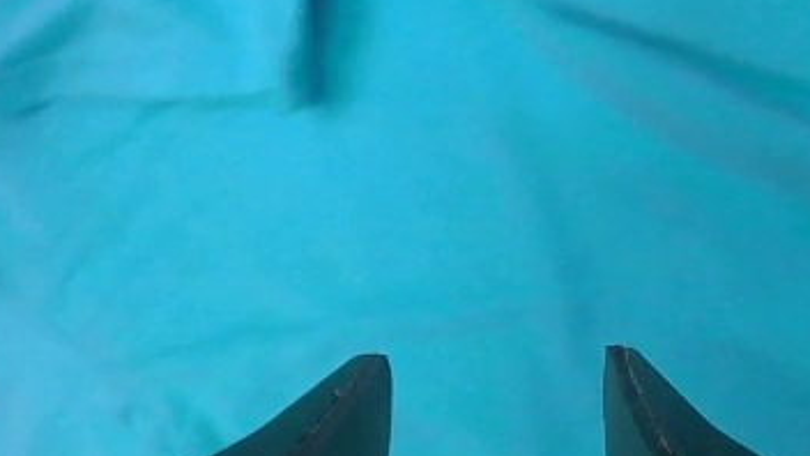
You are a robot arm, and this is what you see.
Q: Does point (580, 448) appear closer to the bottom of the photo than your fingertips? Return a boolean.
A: true
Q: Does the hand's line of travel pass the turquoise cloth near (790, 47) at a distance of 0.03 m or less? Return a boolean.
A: false
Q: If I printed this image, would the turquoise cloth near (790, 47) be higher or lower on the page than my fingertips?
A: higher
